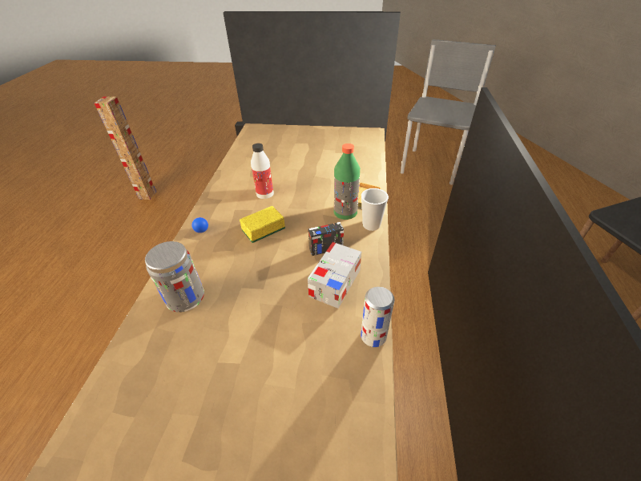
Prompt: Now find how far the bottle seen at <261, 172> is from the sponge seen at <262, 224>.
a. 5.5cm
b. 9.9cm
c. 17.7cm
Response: c

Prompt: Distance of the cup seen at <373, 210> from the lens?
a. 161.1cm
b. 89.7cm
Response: b

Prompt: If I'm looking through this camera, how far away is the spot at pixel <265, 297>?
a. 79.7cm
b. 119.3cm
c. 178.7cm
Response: a

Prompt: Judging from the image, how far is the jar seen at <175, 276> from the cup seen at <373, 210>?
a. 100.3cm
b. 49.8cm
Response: b

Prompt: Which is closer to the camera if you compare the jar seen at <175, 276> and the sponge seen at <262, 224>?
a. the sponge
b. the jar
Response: b

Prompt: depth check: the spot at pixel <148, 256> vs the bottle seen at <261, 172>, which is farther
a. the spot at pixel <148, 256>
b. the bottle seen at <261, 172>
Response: b

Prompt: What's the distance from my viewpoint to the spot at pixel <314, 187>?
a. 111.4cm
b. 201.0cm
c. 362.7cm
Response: a

